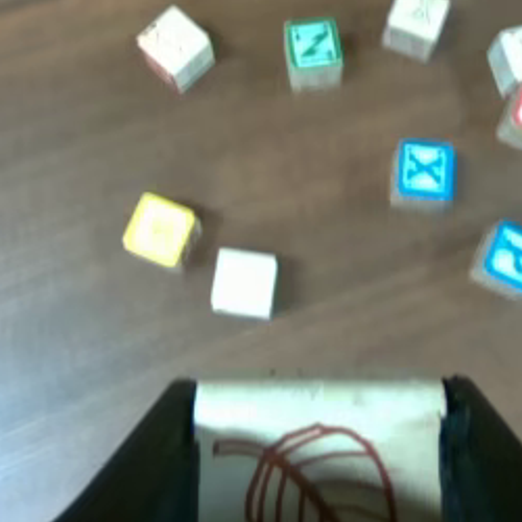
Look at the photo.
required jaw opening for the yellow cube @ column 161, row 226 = 3.5 cm
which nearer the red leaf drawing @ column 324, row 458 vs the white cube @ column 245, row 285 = the red leaf drawing
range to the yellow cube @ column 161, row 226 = 35.6 cm
